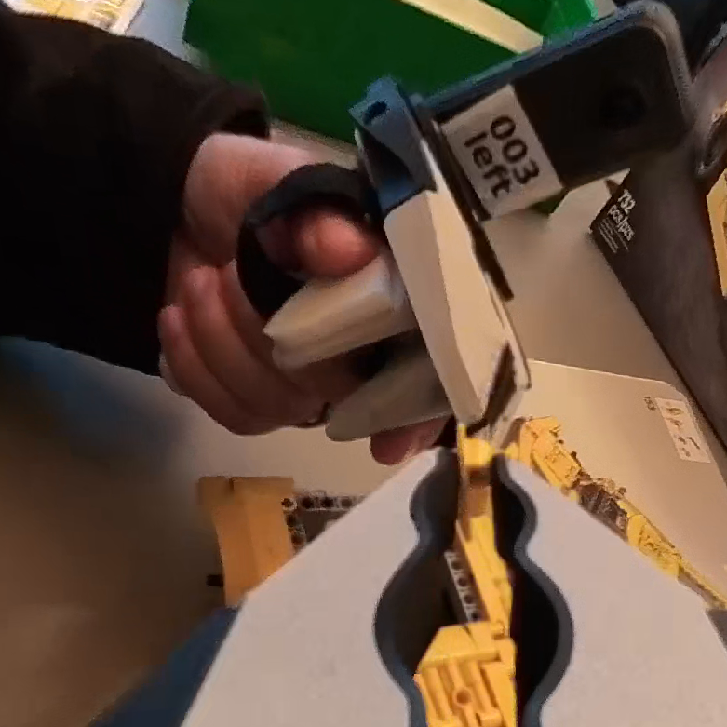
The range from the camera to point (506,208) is 298 millimeters.
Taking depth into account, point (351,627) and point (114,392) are 291 millimeters apart.
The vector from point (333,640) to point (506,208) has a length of 236 millimeters.
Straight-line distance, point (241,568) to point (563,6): 606 millimeters.
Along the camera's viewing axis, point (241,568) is 264 millimeters out.
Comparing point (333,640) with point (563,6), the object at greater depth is point (563,6).
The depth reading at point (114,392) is 359 millimeters.
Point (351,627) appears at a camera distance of 88 millimeters.
